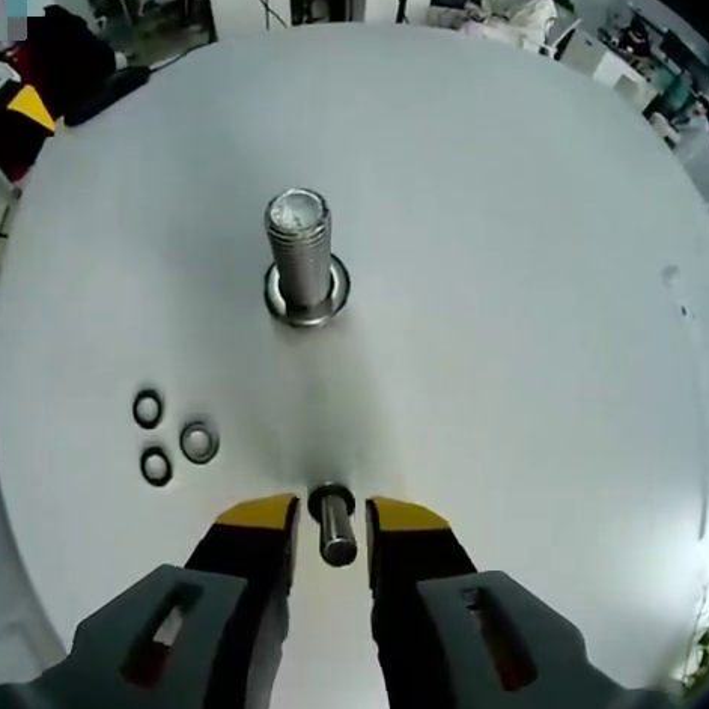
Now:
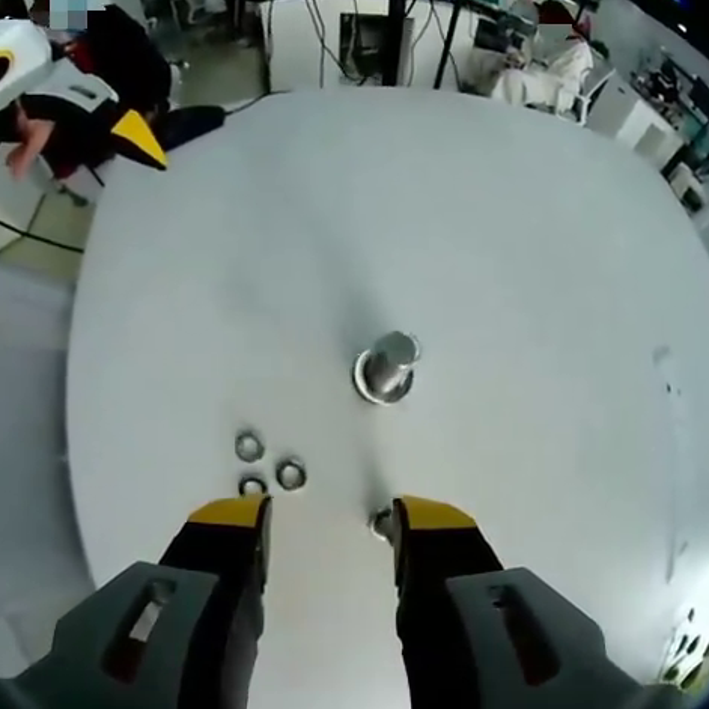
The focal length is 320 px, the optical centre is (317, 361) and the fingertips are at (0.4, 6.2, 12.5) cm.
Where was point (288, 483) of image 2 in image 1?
[195, 454]
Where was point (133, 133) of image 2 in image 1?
[27, 105]
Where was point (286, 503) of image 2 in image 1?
[198, 480]
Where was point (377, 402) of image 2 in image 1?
[305, 324]
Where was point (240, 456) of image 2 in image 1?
[139, 423]
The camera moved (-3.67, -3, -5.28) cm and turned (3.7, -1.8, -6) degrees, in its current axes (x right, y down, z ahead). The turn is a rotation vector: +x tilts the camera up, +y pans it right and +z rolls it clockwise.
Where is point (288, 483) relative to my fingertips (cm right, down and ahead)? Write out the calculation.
Match in image 1: (195, 454)
Lens distortion: small
Corrected for the turn = (195, 454) rotated by (-3.7, 1.8, 6) degrees = (194, 463)
Disparity in x = 194 - 288 = -94 px
Pixels from centre = 194 - 317 = -123 px
Depth = (focal length * move right - pixels from centre * move ahead) / disparity = (320 * (-3.67) - (-123) * (-5.28)) / (-94) = (-1174.4 - 649.44) / (-94) = -1823.84 / (-94) = 19.4 cm
Right of the camera ~ -1.9 cm
Down from the camera ~ 7.8 cm
From the fingertips = (right, down, depth) - fingertips = (-1.9, 7.8, 19.4) - (0.4, 6.2, 12.5) = (-2.3, 1.6, 6.9) cm
Between the fingers? no
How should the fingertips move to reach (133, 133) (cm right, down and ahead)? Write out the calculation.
Match in image 1: (27, 105)
Lens distortion: too large to triangulate
Depth ~ 13.1 cm
Right of the camera ~ -11.1 cm
Down from the camera ~ -13.8 cm
From the fingertips = (right, down, depth) - fingertips = (-11.1, -13.8, 13.1) - (0.4, 6.2, 12.5) = (-11.5, -20.0, 0.6) cm
Between the fingers? no
